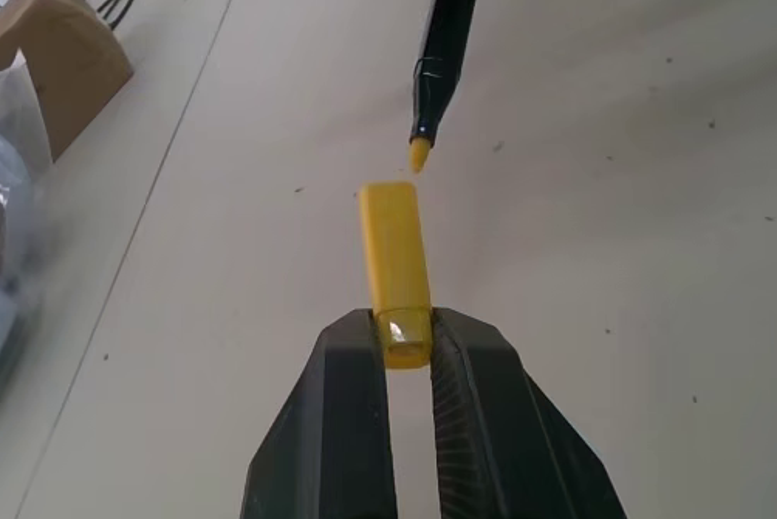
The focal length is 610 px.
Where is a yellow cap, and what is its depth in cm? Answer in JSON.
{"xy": [390, 209], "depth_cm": 10.6}
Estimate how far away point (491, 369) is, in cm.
7.4
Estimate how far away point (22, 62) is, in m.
0.338
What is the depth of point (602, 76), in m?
0.175
